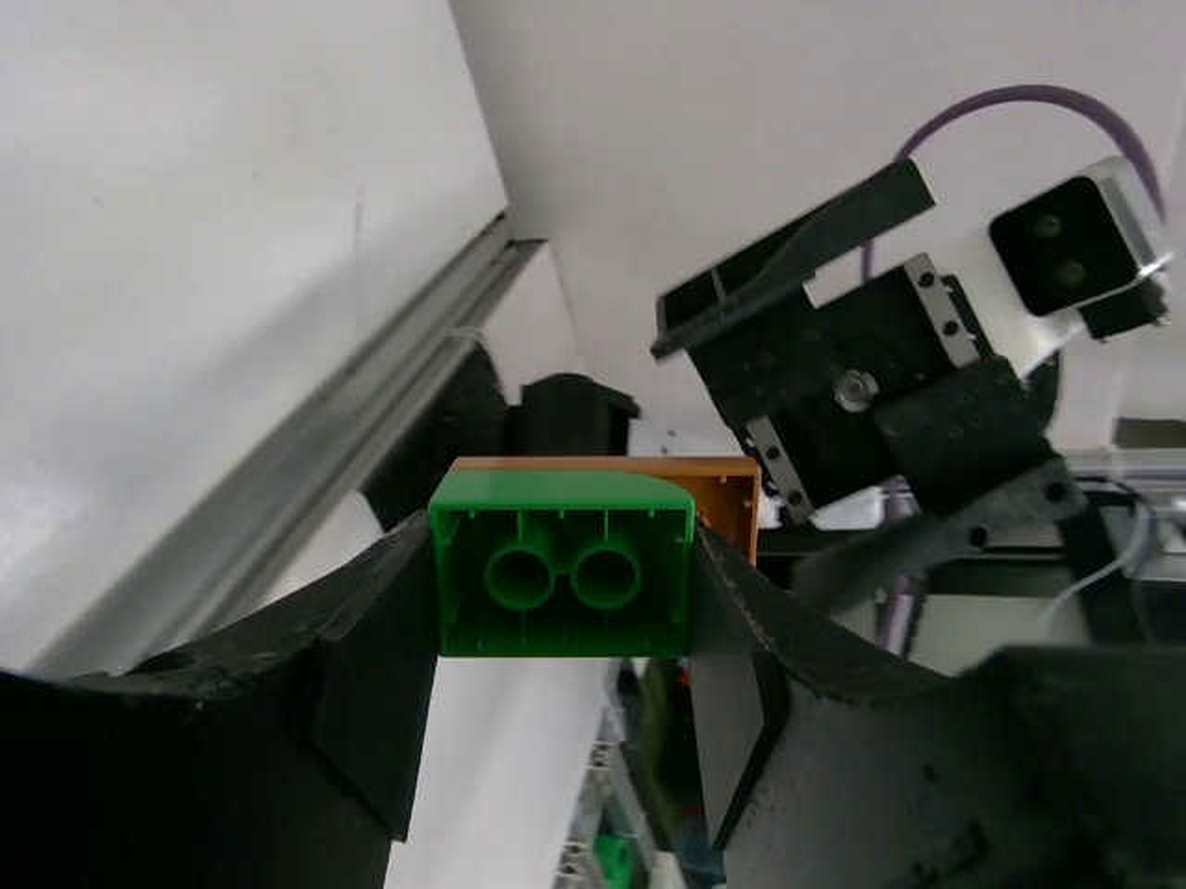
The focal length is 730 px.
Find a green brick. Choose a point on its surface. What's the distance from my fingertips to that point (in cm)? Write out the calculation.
Where the fingertips would meet: pixel (563, 532), depth ≈ 14.9 cm
Green brick: pixel (562, 563), depth ≈ 13.0 cm
Ahead = object depth − fingertip depth = 13.0 − 14.9 = -1.9 cm
Right of the fingertips ≈ 0.1 cm
Down from the fingertips ≈ 0.3 cm
Total distance = √(ahead² + right² + down²) = √((-1.9)² + 0.1² + 0.3²) = 1.9 cm
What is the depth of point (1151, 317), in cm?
25.4
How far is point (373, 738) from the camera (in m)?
0.093
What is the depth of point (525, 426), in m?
0.506
